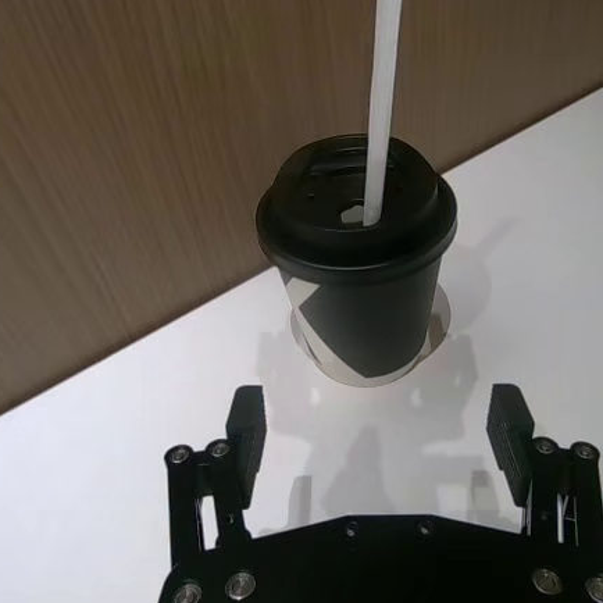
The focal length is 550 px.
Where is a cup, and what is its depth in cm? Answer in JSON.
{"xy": [360, 284], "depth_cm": 22.5}
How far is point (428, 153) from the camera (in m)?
0.418
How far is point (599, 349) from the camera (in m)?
0.303
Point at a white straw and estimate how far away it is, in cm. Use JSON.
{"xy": [378, 127], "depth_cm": 19.4}
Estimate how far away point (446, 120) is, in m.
0.410
